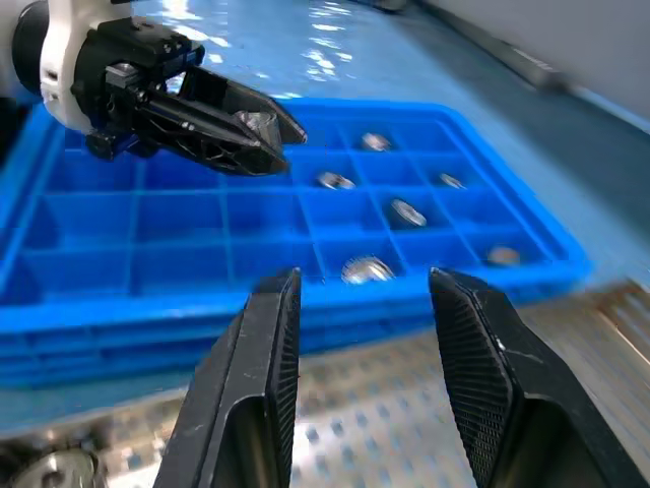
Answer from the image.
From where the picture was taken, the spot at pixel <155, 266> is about 24.5 cm away.
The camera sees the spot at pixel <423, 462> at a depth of 21.7 cm.
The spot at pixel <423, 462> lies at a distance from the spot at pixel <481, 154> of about 26.5 cm.
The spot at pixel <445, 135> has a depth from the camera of 39.7 cm.
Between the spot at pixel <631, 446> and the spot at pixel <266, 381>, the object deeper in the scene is the spot at pixel <631, 446>.
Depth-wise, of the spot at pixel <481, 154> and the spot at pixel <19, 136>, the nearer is the spot at pixel <19, 136>.
